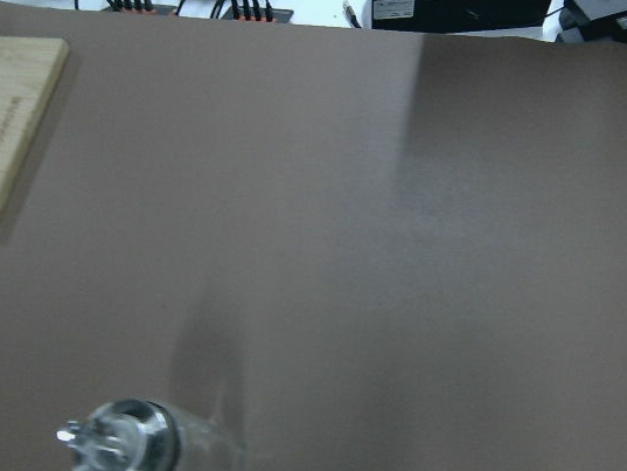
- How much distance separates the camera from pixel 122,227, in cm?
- 53.0 cm
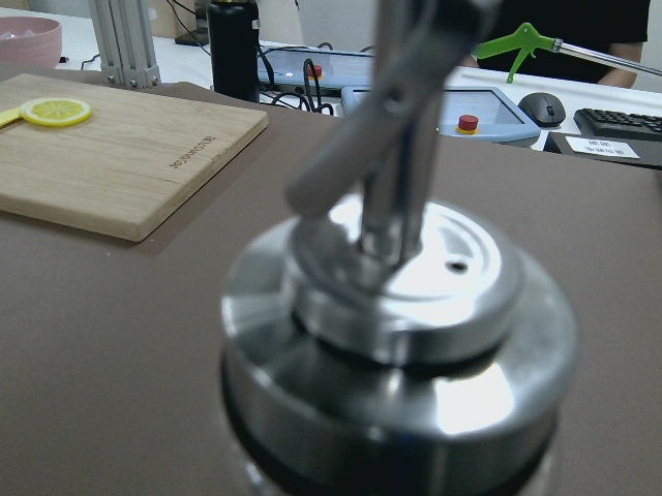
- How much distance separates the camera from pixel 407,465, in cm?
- 15.4 cm
